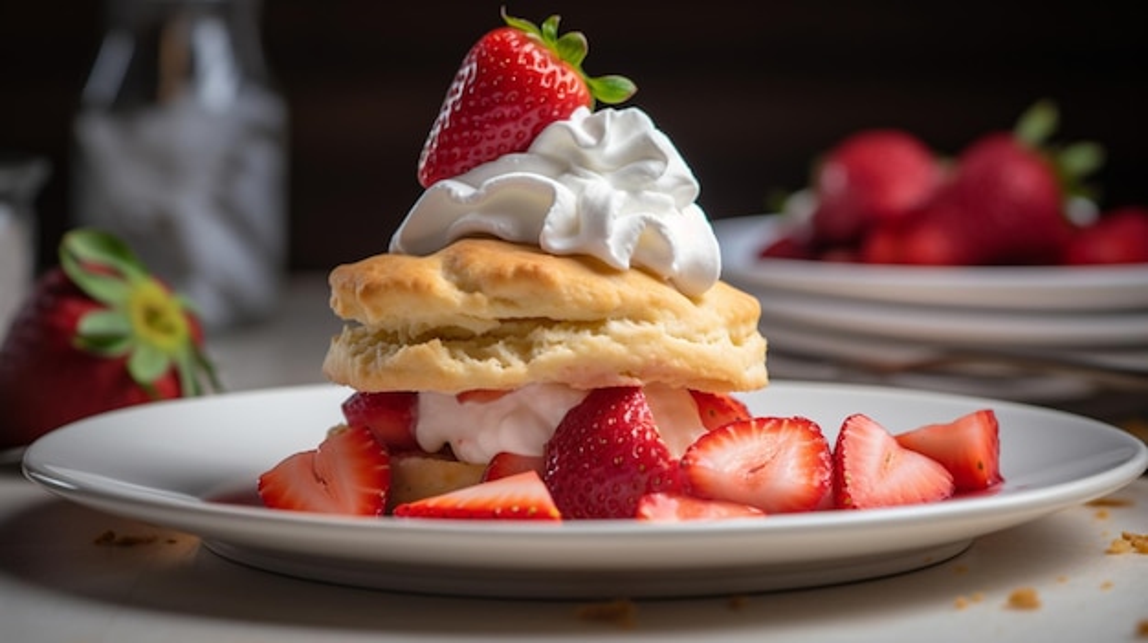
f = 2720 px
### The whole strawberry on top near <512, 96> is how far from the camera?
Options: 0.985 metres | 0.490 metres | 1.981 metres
0.490 metres

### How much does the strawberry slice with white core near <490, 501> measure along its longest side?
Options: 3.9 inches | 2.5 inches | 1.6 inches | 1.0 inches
1.0 inches

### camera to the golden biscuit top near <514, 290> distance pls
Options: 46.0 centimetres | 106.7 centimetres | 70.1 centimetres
46.0 centimetres

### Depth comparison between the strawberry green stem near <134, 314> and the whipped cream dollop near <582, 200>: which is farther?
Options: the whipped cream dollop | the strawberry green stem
the strawberry green stem

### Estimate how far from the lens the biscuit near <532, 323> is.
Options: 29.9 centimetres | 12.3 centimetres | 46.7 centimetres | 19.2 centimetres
46.7 centimetres

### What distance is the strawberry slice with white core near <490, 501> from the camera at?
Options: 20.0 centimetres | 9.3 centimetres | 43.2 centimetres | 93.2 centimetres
43.2 centimetres

